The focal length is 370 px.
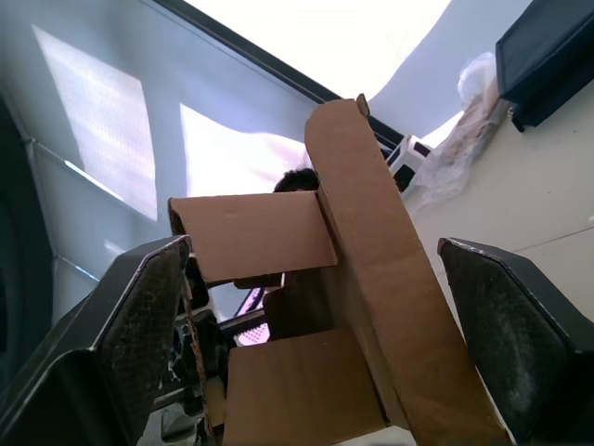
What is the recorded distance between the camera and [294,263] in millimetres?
116

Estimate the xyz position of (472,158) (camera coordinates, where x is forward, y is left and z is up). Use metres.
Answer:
(0.524, -0.256, 0.092)

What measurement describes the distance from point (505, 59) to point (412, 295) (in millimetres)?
480

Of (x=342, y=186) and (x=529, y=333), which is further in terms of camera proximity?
(x=342, y=186)

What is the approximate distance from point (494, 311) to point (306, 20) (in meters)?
0.931

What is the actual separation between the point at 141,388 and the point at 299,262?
5.9 cm

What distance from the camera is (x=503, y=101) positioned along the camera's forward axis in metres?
0.510

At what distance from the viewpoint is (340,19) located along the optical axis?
2.677 feet

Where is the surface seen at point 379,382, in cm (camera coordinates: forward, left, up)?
(9.9, -2.3, -4.4)

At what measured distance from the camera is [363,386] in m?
0.104

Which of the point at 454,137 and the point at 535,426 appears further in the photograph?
the point at 454,137

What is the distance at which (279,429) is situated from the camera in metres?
0.101

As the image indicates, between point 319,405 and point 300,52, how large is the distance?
38.62 inches

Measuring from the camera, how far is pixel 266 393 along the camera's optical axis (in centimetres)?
10.6

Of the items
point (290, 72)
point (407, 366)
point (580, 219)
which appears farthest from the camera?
point (290, 72)

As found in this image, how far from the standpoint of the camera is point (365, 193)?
0.103 meters

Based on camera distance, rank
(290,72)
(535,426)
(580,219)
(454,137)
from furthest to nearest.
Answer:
(290,72)
(454,137)
(580,219)
(535,426)

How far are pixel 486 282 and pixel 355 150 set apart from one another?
5.1cm

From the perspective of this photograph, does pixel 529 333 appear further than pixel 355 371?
No

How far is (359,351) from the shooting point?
109 millimetres

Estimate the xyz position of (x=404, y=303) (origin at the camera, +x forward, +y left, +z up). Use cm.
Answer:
(9.2, -2.7, -2.1)

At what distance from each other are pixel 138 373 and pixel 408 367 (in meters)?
0.059

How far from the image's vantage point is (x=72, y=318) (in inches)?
2.43
